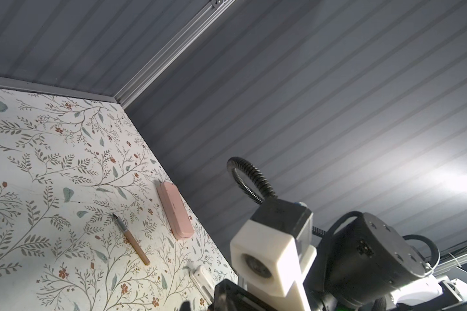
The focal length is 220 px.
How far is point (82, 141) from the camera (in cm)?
47.7
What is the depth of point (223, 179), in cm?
77.8
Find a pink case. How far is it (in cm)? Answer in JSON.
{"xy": [173, 206], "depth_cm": 60.7}
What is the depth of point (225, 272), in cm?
73.2
